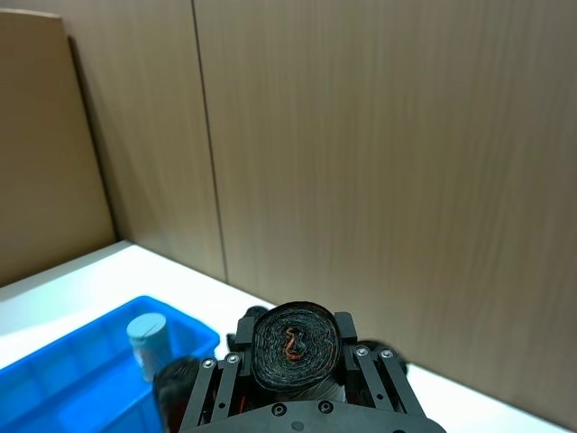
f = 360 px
Estimate the distance between the camera and the blue box located at x=54, y=397. Answer in a sentence.
=> Its depth is about 450 millimeters.
What's the camera-distance offset of the jar located at x=146, y=342 beyond the spot at x=464, y=63? Answer in a sentence.
=> Depth difference is 100 millimeters.
what is distance of the spot at x=224, y=350 to the camera
Answer in a sentence.
=> It's 530 millimeters away.
How big is the depth gap between the spot at x=51, y=280 and the spot at x=261, y=104? Answer in a sentence.
=> The spot at x=51, y=280 sits 229 millimeters further back.
Distance between the jar located at x=146, y=342 and the blue box located at x=54, y=397 please
Tell me briefly.
=> Somewhere around 143 millimeters.
Is the separation between the spot at x=170, y=190 and the camera under 1600 millimeters? (Y/N)
=> Y
